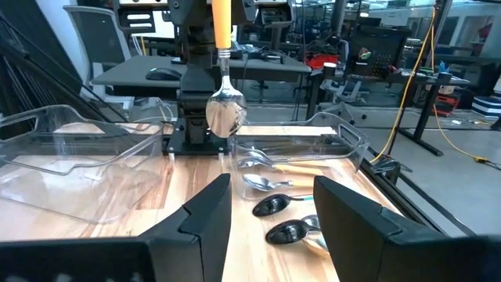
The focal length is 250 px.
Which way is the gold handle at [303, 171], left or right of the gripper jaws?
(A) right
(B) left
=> (A) right
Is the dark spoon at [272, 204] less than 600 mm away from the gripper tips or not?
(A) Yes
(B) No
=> (A) Yes
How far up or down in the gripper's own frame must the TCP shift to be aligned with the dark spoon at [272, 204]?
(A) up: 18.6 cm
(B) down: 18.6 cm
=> (B) down: 18.6 cm
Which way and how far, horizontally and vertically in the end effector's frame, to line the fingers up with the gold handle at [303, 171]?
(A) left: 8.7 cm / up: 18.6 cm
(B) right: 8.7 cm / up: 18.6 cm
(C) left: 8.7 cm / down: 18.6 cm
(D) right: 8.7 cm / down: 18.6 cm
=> (D) right: 8.7 cm / down: 18.6 cm
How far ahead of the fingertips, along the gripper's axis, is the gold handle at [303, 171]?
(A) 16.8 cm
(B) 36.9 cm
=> (B) 36.9 cm
